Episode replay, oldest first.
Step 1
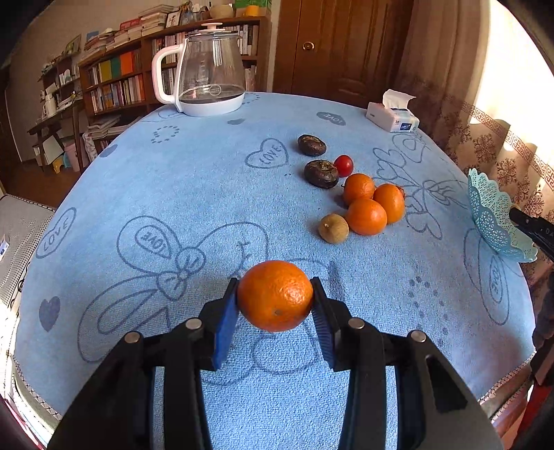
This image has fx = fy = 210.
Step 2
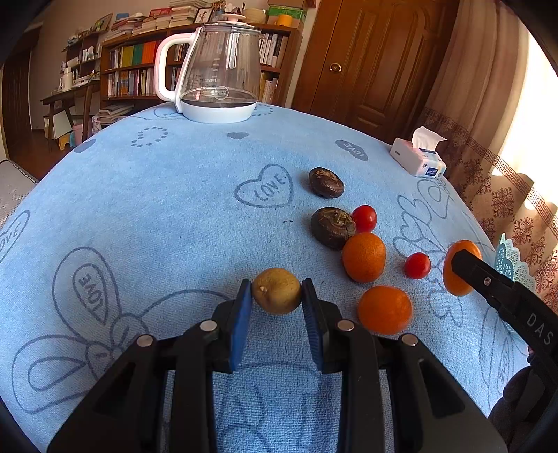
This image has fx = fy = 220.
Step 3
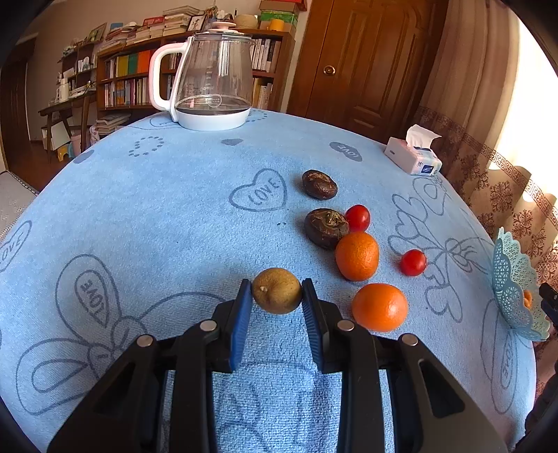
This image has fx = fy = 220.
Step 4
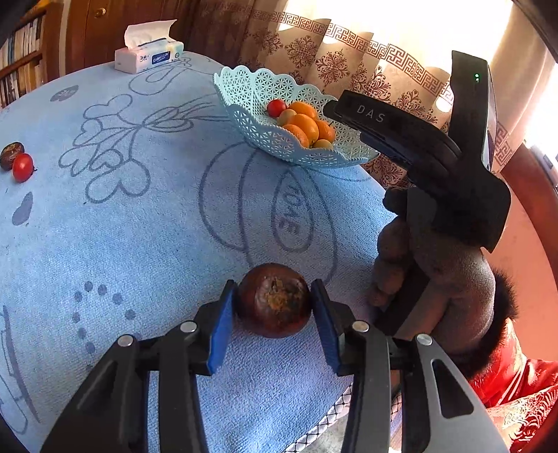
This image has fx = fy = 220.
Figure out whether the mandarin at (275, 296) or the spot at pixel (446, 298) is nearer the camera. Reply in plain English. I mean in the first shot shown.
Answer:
The nearer one is the mandarin at (275, 296).
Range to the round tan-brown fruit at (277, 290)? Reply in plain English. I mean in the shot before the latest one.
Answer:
About 10.9 centimeters from the camera.
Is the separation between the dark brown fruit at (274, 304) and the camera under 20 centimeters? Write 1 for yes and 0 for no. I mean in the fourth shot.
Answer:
1
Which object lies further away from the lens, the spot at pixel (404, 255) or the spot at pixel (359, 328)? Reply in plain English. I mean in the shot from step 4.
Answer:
The spot at pixel (404, 255) sits farther back.
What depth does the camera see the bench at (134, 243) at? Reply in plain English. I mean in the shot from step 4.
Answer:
Its depth is about 12.7 centimeters.
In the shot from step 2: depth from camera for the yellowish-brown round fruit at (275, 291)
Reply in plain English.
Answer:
Somewhere near 10.8 centimeters.
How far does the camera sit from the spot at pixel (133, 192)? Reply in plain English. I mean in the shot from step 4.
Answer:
Looks like 14.8 centimeters.
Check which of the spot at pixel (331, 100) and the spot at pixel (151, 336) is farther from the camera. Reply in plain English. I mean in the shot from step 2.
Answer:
The spot at pixel (331, 100) is more distant.
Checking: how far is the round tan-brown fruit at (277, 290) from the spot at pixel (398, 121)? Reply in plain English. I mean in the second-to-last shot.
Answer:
Around 148.6 centimeters.
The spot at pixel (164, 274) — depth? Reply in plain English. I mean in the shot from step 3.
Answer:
Around 13.6 centimeters.
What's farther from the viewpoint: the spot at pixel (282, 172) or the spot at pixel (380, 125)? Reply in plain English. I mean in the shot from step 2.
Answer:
Farther: the spot at pixel (380, 125)
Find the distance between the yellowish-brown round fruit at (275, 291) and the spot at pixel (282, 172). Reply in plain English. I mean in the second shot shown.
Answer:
Straight line: 17.1 centimeters.
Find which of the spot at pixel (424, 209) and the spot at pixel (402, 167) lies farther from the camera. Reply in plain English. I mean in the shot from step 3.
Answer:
Probably the spot at pixel (402, 167).
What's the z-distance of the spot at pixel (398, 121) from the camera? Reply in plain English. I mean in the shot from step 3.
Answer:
The spot at pixel (398, 121) sits about 111.5 centimeters away.
